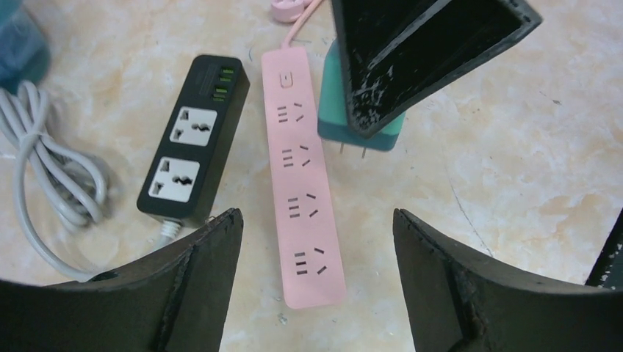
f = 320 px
(1) If the camera's axes are x right, y down, z forward, what are the coordinates of the teal USB charger plug relative to the camera, in inches?
Solution: (0.3, -0.9, 6.2)
(2) What is the position of the black power strip in inches, measured from the camera along the axes x right, y down, z forward?
Solution: (-4.2, 0.3, 9.9)
